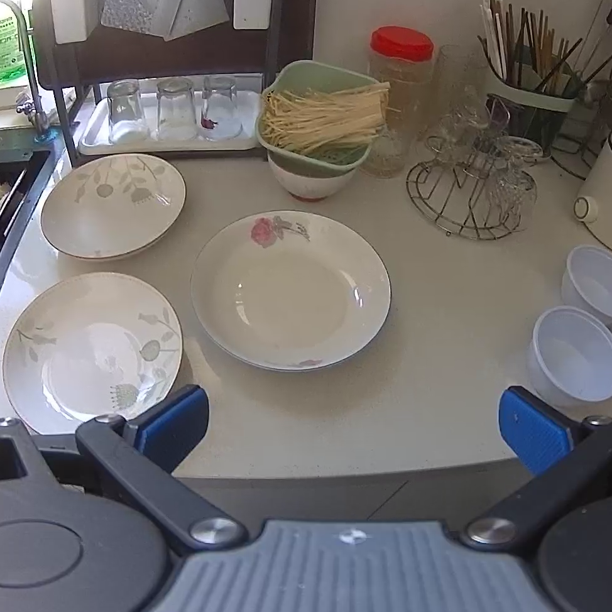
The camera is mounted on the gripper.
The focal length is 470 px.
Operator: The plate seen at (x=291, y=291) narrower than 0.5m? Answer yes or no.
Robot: yes
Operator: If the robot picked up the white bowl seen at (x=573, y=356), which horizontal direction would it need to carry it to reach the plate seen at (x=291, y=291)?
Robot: left
